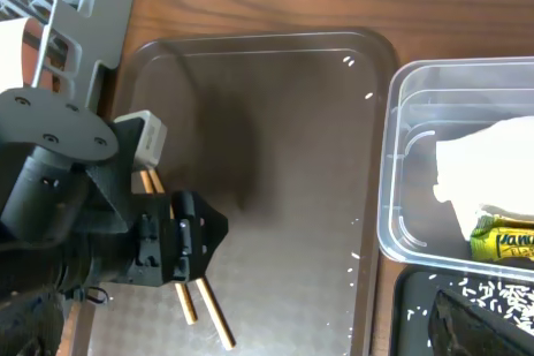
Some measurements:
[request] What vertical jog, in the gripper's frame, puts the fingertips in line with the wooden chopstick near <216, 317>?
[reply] The gripper should go 194 mm down.
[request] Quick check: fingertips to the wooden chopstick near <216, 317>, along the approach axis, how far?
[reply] Something like 202 mm.
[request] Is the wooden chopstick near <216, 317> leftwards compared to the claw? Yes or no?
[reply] yes
